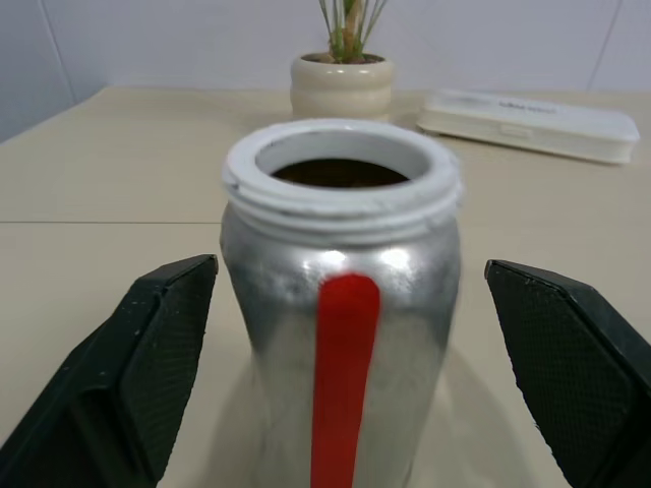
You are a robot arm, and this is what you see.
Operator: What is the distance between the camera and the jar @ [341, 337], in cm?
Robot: 6 cm
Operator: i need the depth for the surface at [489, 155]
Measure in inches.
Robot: 13 in
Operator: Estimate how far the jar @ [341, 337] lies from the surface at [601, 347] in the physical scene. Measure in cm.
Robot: 4 cm
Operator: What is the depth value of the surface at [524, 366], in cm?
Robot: 8 cm
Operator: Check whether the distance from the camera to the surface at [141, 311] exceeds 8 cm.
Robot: no
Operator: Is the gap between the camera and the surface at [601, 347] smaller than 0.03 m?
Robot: no
